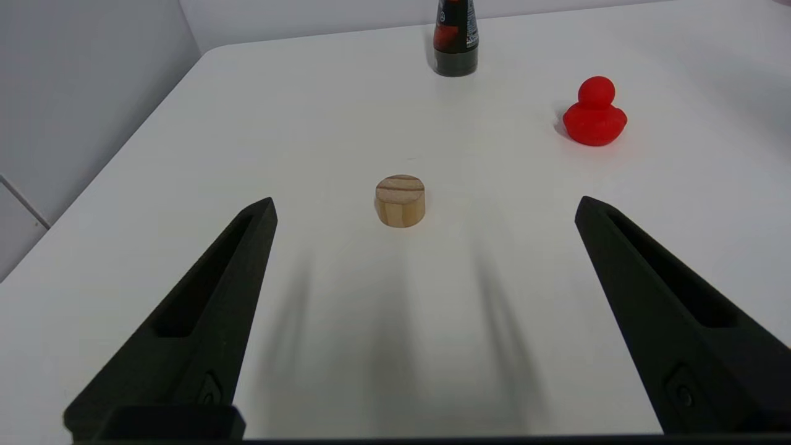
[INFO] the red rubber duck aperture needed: 3.8 cm
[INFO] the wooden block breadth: 3.1 cm
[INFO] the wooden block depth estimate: 25.8 cm
